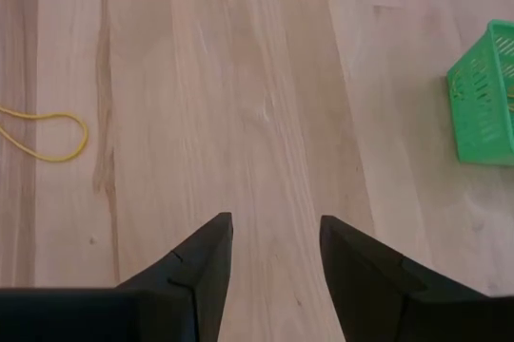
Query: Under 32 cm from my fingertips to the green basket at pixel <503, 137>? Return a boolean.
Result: True
